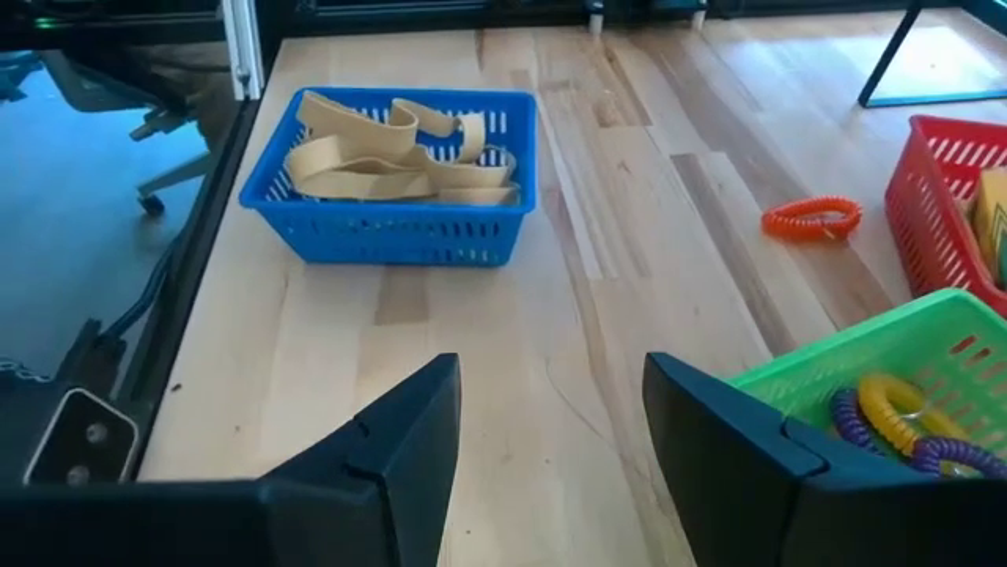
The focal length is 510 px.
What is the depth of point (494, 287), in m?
0.301
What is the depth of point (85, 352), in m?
0.223
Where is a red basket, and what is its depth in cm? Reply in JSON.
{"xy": [952, 147], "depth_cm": 32.5}
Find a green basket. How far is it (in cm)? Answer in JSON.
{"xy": [935, 340], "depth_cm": 23.7}
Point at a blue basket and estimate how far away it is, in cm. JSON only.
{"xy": [337, 230], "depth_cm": 27.7}
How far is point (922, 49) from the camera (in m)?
0.501
